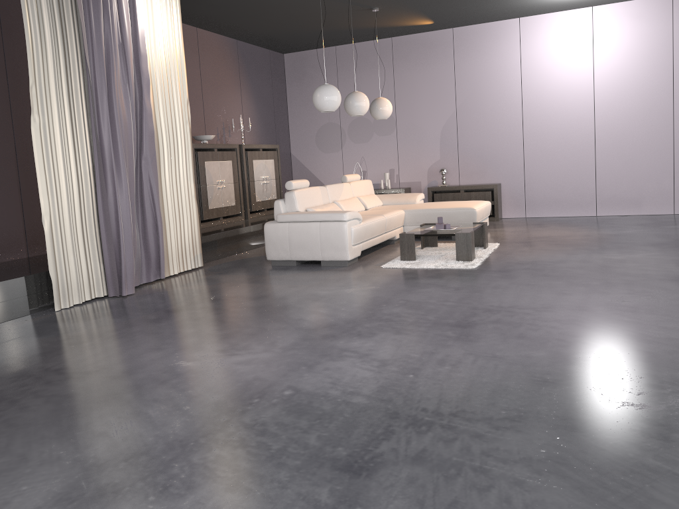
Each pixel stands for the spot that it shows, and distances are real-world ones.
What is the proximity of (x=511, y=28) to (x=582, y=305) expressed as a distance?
245 inches

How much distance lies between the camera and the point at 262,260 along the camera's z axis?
6.44 meters

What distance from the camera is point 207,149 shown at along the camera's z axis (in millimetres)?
7834

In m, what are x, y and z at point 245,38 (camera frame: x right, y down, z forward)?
(-1.44, -2.85, 8.96)

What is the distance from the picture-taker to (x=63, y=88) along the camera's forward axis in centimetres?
465

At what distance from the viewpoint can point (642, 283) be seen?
4.24m

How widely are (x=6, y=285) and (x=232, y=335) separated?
1.97 metres

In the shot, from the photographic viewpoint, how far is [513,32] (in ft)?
28.9

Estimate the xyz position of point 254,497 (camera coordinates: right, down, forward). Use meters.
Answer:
(-0.26, 0.82, 1.78)

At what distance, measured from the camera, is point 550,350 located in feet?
9.62

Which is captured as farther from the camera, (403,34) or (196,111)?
(403,34)

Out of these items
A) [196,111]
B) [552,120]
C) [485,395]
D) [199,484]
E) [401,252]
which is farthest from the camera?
[552,120]

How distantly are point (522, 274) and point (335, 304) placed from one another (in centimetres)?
167

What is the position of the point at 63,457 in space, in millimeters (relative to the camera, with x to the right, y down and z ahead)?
(-993, 837, 2117)

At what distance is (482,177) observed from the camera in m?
9.24

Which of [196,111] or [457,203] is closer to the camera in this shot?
[457,203]

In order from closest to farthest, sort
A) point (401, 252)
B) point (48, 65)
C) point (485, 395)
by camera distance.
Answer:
point (485, 395) → point (48, 65) → point (401, 252)

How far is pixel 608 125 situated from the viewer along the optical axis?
8.44 meters

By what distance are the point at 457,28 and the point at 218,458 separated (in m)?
8.38

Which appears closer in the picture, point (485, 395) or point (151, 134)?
point (485, 395)

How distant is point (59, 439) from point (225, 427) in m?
0.64

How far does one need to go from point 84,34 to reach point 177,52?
1356 mm

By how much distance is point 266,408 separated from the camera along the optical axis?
2.44 m
